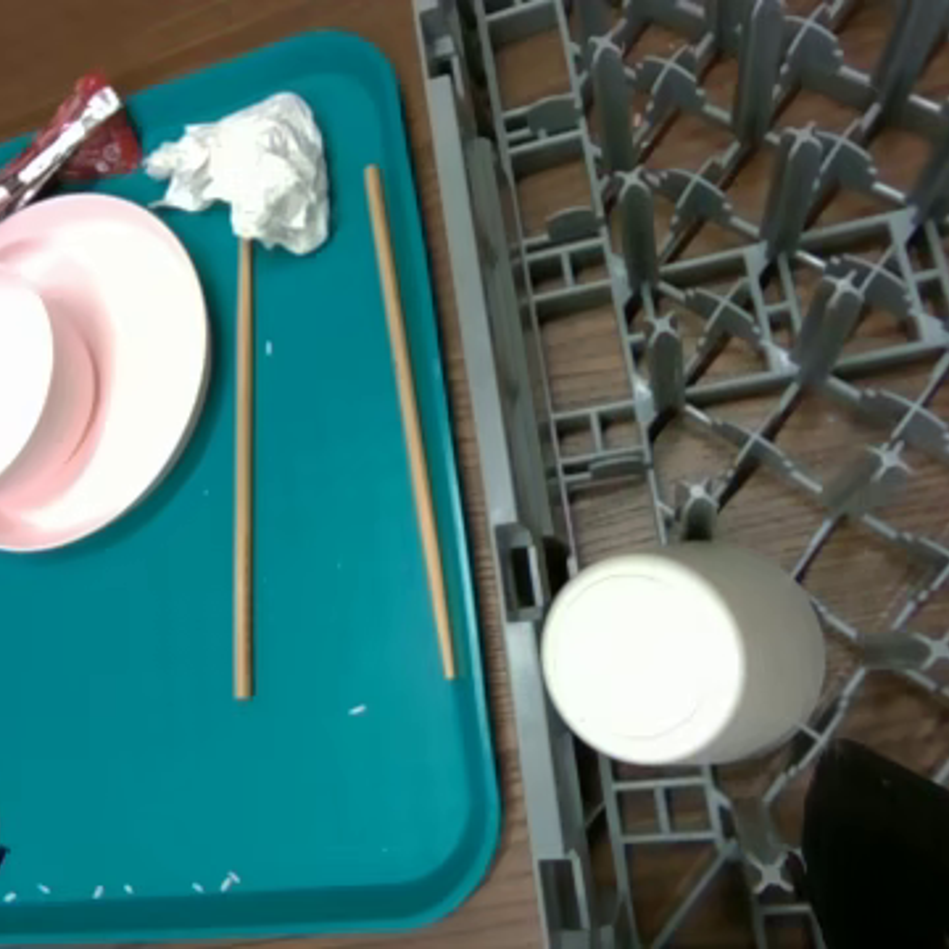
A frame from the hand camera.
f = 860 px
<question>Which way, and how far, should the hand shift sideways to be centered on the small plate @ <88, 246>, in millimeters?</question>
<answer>left 159 mm</answer>
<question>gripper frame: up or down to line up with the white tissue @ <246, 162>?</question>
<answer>up</answer>
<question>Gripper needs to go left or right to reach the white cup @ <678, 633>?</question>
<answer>right</answer>
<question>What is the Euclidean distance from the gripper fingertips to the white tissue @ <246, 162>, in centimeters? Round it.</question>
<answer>35 cm</answer>
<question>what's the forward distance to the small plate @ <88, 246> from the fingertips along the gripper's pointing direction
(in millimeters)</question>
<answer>372 mm</answer>
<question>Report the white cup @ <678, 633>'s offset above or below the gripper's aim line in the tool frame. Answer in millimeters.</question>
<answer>down 63 mm</answer>
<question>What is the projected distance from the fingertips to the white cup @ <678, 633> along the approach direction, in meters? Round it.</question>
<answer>0.12 m</answer>
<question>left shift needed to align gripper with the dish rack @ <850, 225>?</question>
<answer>nope</answer>
